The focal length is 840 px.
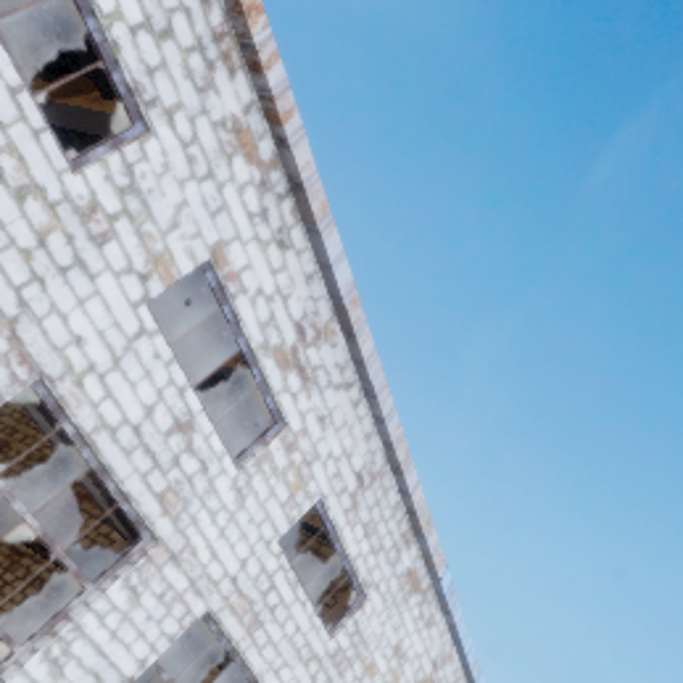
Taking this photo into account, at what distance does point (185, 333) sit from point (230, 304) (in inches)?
213

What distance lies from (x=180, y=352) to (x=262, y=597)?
17.5ft

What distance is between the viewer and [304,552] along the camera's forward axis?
18283mm

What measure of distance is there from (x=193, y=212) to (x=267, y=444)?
3.53 m

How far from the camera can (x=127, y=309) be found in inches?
434

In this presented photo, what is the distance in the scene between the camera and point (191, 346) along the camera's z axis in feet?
55.4

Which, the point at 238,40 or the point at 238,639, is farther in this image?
the point at 238,639

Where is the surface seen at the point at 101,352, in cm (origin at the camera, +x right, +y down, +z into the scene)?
(-266, 28, 1090)

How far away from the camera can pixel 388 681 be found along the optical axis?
667 inches

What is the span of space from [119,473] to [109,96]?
557cm

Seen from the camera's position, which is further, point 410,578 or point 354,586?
point 410,578

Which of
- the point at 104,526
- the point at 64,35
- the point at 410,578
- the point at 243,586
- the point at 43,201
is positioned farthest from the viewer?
the point at 104,526

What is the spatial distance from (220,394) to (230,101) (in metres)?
8.20

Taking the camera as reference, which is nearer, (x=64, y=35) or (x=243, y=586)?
(x=243, y=586)

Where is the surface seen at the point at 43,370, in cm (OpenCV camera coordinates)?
(-315, 48, 1045)

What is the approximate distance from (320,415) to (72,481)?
10.9 m

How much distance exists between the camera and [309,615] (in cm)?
1463

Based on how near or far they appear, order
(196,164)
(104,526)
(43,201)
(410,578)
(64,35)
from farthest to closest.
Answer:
(104,526), (410,578), (64,35), (196,164), (43,201)

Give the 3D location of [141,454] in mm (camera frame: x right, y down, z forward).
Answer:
(-2449, 1578, 11549)

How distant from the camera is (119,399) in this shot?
11.2m

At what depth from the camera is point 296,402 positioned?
13311 millimetres

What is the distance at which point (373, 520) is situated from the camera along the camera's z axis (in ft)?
50.3

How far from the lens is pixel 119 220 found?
1075 centimetres
